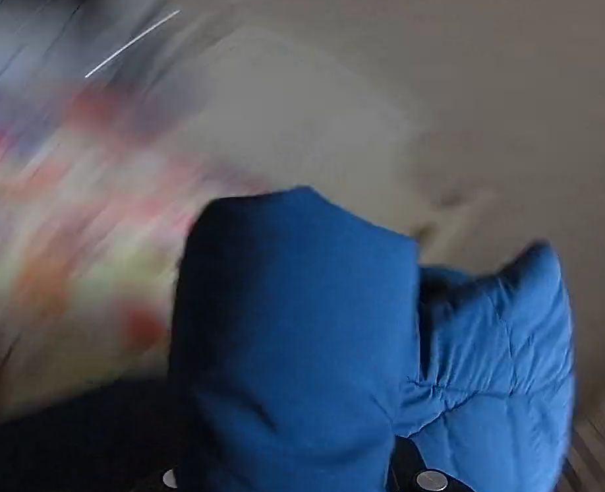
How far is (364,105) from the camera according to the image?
53.83 inches

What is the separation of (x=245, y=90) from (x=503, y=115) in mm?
1002

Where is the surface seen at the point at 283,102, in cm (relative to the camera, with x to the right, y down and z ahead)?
(-7.0, -56.0, 151.3)

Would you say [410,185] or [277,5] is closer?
[410,185]

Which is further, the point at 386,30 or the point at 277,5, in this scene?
the point at 277,5

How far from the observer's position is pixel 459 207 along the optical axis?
1193 mm

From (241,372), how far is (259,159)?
5.041 ft

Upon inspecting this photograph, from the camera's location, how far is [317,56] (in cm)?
145.1

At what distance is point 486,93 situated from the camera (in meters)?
1.22

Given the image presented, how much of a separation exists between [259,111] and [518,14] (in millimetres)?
1080

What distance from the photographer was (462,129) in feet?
4.11

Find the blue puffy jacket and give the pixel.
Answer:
[294,395]

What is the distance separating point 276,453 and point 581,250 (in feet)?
4.38

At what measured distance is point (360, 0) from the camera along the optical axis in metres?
1.44

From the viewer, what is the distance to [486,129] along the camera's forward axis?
1.22m

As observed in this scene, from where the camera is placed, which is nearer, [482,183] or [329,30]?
[482,183]

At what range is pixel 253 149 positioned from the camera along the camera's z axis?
1.57 meters

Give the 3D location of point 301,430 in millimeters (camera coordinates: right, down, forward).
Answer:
(0, 31, 63)
